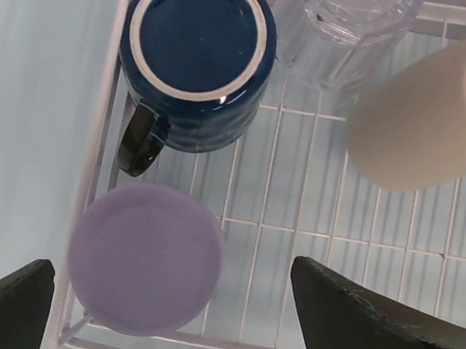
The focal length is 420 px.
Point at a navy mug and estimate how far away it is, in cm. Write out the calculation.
Pixel: (197, 52)
Opposite edges: (123, 69), (269, 72)
Size in the image = √((269 - 123)² + (72 - 69)²) = 146 px
True size ≈ 7.5 cm
Depth = focal length · true size / size in the image = 420 · 7.5 / 146 = 21.6 cm
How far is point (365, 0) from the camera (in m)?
0.208
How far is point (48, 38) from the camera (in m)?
0.345
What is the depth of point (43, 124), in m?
0.341
